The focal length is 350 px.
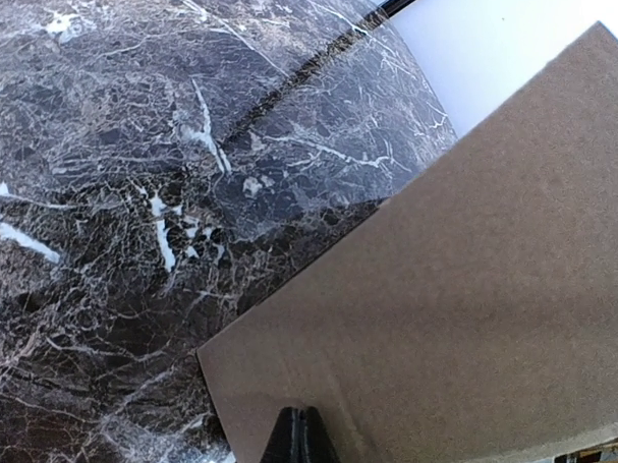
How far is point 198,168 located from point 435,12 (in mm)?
794

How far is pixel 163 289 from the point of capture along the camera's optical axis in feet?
0.497

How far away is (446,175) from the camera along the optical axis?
6.9 cm

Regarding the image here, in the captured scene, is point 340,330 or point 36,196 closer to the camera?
point 340,330

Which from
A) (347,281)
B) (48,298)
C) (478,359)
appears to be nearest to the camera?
(478,359)

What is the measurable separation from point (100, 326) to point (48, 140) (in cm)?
9.0

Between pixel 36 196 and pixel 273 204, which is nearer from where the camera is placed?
pixel 36 196

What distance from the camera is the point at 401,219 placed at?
7.7 centimetres

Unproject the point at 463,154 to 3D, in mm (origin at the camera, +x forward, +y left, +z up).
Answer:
(66, -32, 16)

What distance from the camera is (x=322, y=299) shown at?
95 millimetres

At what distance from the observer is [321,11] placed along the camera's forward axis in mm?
407

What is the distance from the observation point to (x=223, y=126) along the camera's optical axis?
8.40 inches

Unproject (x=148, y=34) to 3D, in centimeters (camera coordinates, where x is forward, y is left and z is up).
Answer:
(19.0, 10.6, 13.3)

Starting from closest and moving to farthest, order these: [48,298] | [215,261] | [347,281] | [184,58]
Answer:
1. [347,281]
2. [48,298]
3. [215,261]
4. [184,58]

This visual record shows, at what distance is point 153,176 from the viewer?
0.546ft

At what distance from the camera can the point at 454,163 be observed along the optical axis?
6.7 cm

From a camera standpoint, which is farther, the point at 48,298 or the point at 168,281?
the point at 168,281

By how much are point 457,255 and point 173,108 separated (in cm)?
18.3

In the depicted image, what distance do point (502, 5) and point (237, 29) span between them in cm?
68.6

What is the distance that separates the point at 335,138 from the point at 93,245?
0.744 ft

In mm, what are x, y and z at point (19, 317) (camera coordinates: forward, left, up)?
(100, 113, -34)

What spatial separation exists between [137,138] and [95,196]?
4.2cm

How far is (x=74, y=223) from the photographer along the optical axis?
0.129 m
